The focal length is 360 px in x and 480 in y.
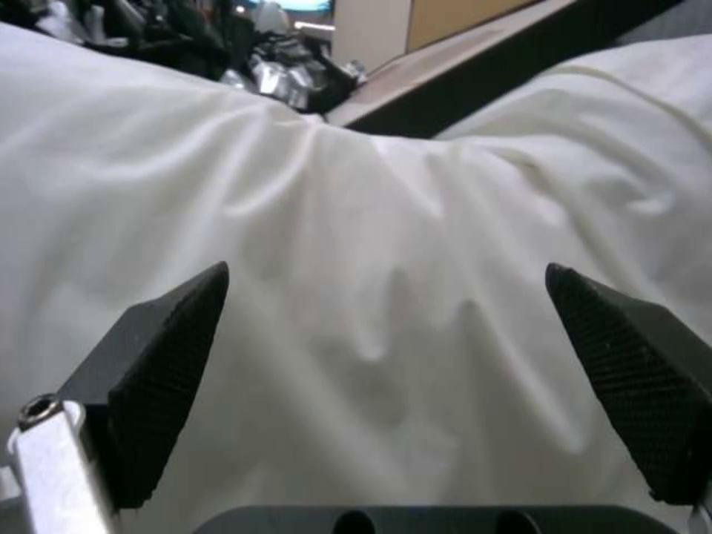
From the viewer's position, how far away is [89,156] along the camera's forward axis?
15.2 cm

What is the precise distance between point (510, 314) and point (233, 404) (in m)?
0.14

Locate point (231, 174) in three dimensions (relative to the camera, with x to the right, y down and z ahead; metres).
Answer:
(-0.058, -0.033, 0.166)

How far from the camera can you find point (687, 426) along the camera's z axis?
0.07 metres

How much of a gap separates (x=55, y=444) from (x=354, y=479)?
0.415 feet

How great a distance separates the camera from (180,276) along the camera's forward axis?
0.485 ft

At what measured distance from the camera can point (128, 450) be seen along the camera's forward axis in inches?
2.92

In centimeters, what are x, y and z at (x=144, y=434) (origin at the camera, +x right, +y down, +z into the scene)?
(-4.7, 2.7, 8.0)

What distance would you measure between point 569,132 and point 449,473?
6.60 inches

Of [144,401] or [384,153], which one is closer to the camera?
[144,401]

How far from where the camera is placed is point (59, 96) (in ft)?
0.52

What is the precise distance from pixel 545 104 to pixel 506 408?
14.4 centimetres

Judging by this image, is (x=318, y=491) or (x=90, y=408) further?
(x=318, y=491)

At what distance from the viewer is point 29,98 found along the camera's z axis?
155mm

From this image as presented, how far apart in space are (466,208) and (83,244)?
0.18 m

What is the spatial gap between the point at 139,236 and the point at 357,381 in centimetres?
10.5

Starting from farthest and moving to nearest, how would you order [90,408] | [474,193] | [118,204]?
[474,193] > [118,204] > [90,408]

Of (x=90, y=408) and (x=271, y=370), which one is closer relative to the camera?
(x=90, y=408)

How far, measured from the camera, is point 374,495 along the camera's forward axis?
0.553 ft

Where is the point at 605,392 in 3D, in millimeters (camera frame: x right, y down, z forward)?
(66, 24, 95)

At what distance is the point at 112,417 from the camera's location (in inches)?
2.74

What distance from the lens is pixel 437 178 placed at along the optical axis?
0.20 meters

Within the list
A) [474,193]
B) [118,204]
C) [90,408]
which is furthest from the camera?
[474,193]
